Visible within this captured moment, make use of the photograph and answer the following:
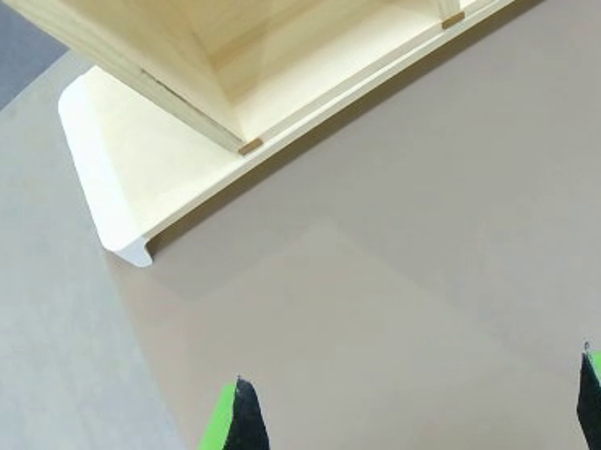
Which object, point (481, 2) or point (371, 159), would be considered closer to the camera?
point (481, 2)

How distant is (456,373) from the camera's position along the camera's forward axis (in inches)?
17.57

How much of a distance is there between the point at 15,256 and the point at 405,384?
1595 mm

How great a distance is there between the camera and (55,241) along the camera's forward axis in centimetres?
165.8

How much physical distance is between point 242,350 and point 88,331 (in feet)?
3.950

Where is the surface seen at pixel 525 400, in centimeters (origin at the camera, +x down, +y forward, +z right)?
(13.9, 42.3, 17.4)

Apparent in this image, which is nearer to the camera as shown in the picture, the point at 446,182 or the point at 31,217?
the point at 446,182

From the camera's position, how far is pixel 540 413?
41.7 cm

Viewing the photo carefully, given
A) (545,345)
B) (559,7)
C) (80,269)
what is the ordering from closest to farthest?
(545,345) < (559,7) < (80,269)

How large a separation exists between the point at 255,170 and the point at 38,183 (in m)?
1.427

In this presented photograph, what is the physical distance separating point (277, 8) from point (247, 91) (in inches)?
3.09

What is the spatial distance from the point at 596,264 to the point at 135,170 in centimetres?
40.3

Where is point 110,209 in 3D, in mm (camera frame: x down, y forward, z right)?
(-13, 518, -174)

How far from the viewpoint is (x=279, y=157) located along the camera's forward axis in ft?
1.740

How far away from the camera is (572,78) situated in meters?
0.453

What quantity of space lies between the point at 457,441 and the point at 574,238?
0.616ft

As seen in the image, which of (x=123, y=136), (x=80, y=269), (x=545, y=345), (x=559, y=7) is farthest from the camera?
(x=80, y=269)

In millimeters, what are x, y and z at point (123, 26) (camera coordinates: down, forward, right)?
(-117, 326, -107)

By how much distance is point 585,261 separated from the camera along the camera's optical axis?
0.426 m

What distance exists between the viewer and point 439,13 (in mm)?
423

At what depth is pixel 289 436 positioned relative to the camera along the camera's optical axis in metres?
0.484

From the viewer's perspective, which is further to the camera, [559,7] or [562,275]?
[559,7]

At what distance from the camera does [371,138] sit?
50.4 cm
